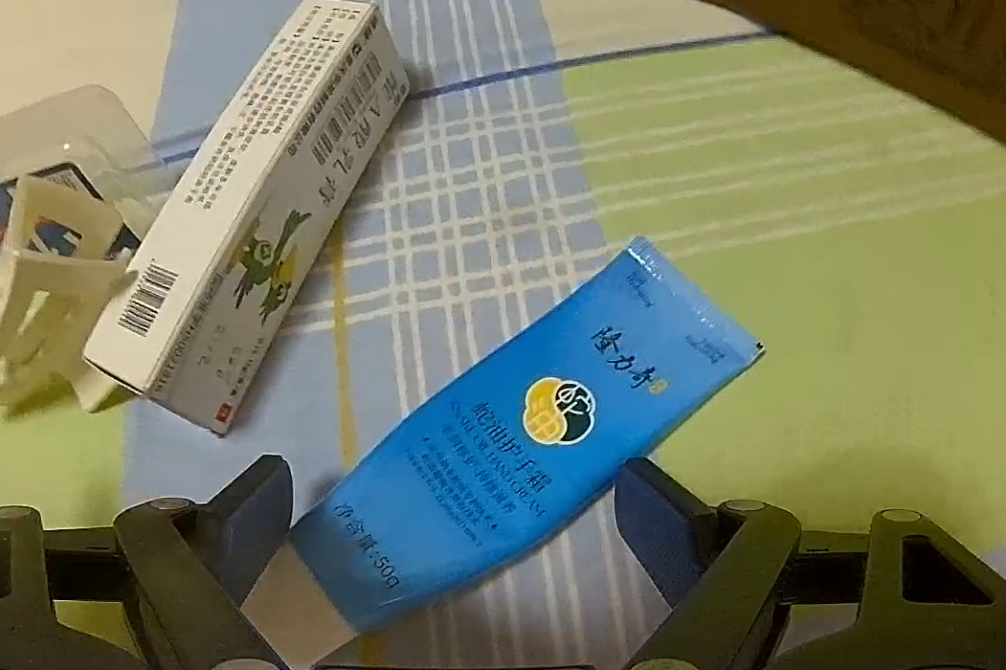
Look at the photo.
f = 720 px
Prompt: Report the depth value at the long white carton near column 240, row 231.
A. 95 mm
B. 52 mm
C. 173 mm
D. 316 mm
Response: C

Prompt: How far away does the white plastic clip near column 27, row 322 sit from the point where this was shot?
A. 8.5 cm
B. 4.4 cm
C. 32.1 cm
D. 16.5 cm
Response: D

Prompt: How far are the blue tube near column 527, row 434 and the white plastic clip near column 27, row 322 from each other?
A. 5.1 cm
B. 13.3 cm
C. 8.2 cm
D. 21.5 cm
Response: B

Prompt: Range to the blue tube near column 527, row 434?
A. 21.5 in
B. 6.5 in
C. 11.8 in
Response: B

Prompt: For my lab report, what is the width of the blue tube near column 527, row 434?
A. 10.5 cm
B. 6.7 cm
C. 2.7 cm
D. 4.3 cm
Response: D

